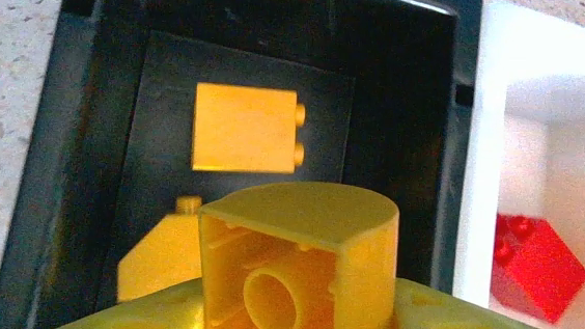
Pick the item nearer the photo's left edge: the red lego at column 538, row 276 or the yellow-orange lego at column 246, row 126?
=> the yellow-orange lego
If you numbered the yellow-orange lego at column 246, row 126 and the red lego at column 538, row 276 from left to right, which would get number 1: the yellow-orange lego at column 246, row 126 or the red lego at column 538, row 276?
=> the yellow-orange lego
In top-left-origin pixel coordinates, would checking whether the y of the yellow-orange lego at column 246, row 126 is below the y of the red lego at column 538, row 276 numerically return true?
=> yes
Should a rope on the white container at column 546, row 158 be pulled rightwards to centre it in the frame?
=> no
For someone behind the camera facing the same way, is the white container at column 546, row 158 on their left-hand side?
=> no
